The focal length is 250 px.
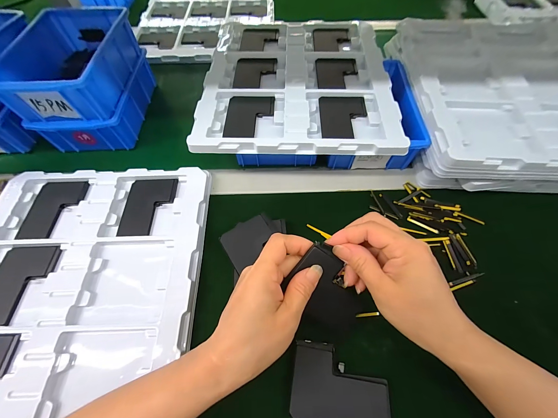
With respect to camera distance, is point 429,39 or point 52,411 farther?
point 429,39

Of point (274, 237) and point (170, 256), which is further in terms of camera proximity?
point (170, 256)

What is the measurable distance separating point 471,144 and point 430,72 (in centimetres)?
14.3

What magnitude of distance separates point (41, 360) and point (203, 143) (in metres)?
0.278

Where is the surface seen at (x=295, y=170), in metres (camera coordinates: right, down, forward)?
(0.026, -0.060, 0.386)

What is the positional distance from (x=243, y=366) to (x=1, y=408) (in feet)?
0.785

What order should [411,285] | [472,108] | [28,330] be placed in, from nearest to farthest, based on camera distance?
1. [411,285]
2. [28,330]
3. [472,108]

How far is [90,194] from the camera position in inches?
13.54

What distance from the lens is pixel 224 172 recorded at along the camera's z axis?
1.244 feet

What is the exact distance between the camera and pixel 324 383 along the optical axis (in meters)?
0.237

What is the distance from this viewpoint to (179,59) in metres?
0.520

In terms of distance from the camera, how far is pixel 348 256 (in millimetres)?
218

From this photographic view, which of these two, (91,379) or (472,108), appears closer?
(91,379)

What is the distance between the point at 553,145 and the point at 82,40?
2.334 feet

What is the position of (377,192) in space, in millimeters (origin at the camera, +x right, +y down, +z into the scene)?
(141, -23, 353)

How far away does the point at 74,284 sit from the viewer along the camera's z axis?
0.280 metres

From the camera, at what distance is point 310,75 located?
0.386 m

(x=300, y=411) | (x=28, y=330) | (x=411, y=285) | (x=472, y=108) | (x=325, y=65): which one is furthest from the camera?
(x=325, y=65)

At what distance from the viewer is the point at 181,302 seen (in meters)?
0.269

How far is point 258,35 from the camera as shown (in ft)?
1.473

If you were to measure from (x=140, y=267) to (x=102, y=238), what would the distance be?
6.5 cm

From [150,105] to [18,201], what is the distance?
24.9 cm

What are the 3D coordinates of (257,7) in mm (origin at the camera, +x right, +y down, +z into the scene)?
(-54, -517, 632)
